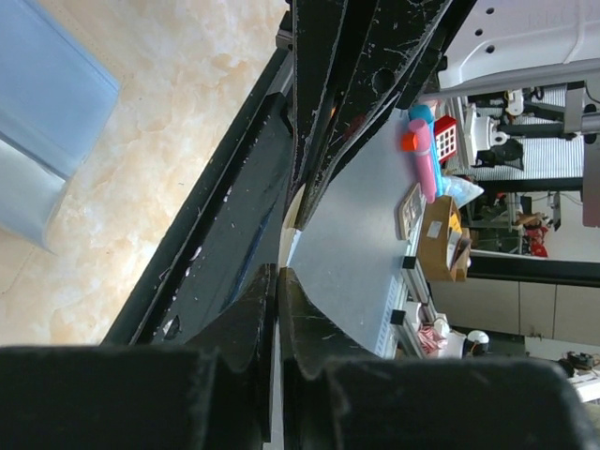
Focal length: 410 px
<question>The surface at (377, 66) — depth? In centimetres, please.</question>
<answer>14.8 centimetres.</answer>
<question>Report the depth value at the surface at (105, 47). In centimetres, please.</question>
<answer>25.3 centimetres.</answer>
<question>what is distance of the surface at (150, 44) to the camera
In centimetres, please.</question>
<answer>28.5 centimetres.</answer>
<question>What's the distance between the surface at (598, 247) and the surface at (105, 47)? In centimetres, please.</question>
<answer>440.1 centimetres.</answer>
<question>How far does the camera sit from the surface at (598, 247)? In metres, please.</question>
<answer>3.687 metres.</answer>
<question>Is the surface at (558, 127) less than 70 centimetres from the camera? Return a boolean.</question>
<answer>False</answer>
